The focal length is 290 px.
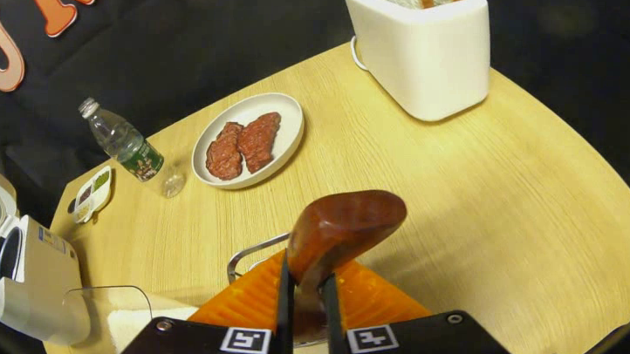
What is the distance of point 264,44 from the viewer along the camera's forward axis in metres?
0.534

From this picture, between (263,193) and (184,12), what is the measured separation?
1.476 feet

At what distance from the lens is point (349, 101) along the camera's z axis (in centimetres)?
40.6

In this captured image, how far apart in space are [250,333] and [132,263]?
41.2cm

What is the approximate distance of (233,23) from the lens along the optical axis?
479mm

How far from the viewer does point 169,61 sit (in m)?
0.513

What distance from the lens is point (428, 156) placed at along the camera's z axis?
300mm

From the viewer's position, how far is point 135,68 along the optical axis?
504 mm

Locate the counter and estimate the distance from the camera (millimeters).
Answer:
[462,207], 249 millimeters

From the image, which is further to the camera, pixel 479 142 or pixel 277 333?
pixel 479 142

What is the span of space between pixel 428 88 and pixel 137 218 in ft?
1.670

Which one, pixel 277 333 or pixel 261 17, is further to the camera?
pixel 261 17

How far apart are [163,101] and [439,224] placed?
652mm

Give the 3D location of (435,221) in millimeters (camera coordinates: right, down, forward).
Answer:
(117, 54, 253)

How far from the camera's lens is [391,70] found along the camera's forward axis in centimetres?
30.6

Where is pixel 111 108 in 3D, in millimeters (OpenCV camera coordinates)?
(-539, -179, 575)

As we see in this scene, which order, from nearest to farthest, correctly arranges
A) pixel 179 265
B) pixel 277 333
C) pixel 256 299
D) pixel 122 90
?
1. pixel 277 333
2. pixel 256 299
3. pixel 179 265
4. pixel 122 90

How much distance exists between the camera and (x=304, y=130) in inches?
15.95
